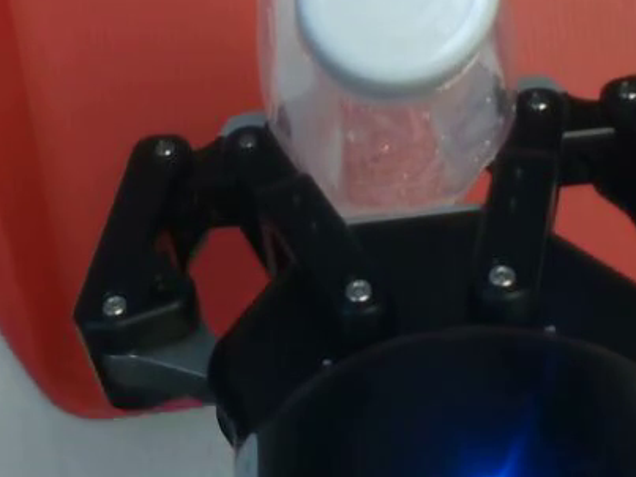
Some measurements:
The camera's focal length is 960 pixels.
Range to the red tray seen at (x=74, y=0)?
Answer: Approximately 40.1 cm.
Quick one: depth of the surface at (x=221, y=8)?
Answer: Approximately 40.3 cm.
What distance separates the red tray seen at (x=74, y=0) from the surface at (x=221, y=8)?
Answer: Approximately 6.2 cm.
